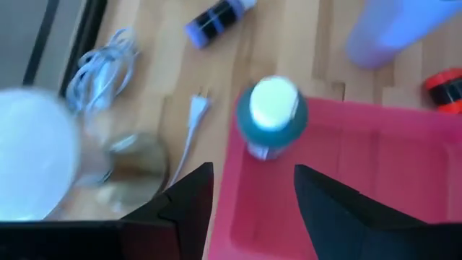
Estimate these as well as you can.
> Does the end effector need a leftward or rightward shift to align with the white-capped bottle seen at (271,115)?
Looks like right.
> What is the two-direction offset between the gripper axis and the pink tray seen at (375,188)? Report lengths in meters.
It's 0.153 m to the right and 0.096 m down in the gripper's frame.
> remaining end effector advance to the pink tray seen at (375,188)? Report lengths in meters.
0.132 m or so.
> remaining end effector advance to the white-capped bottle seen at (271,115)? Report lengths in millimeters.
Around 30 mm to go.
